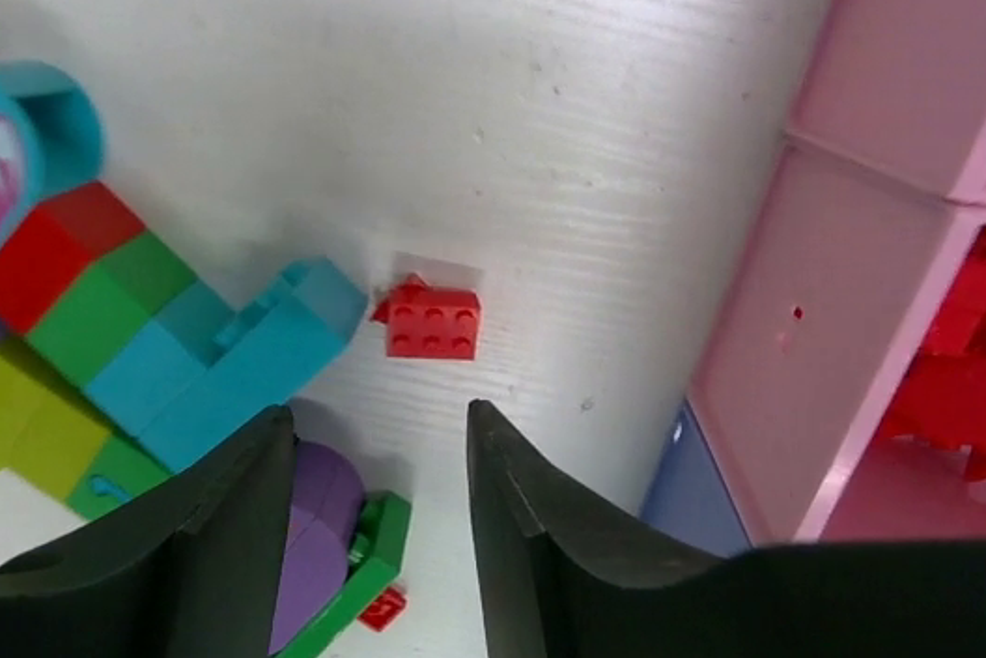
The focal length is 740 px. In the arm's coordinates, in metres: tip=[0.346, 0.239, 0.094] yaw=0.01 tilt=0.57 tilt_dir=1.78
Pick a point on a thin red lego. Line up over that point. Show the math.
Thin red lego: pixel (432, 322)
Spot straight below the gripper: (408, 341)
Offset right in the picture ≈ 0.006 m
Offset up in the picture ≈ 0.006 m
Picture right, in the arm's axes = (cos(yaw), sin(yaw)) = (cos(0.01), sin(0.01)) = (1.000, 0.010)
Picture up, in the arm's axes = (-sin(yaw), cos(yaw)) = (-0.010, 1.000)
Move = offset right · picture right + offset up · picture up = 0.006 · (1.000, 0.010) + 0.006 · (-0.010, 1.000) = (0.006, 0.006) m
Target = tip + move = (0.346, 0.239) + (0.006, 0.006) = (0.352, 0.245) m
Distance to move = √(0.006² + 0.006²) = 0.008 m
Lined up before moving (within 0.02 m)? 0.008 < 0.02, so yes
